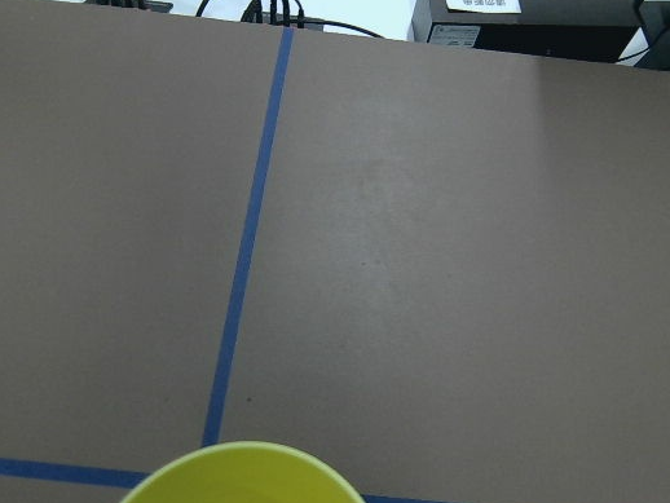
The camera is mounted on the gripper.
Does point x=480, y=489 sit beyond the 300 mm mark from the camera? Yes
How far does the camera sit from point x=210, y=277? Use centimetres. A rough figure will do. Approx. 43 cm
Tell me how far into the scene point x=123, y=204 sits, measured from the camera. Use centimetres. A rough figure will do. Approx. 45 cm
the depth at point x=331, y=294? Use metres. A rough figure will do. Approx. 0.44 m
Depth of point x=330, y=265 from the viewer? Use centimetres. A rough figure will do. Approx. 45 cm
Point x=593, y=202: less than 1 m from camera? Yes
